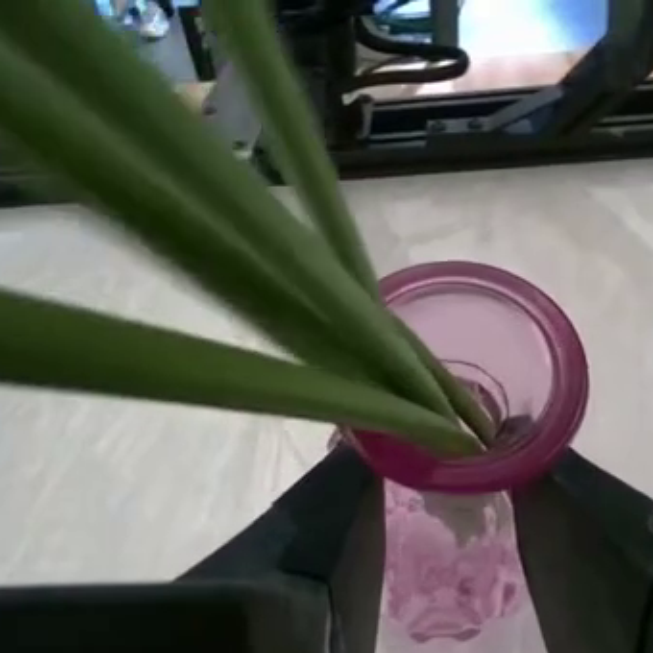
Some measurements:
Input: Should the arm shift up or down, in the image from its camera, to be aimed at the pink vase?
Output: Up.
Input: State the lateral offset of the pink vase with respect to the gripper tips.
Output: Right: 0.2 inches.
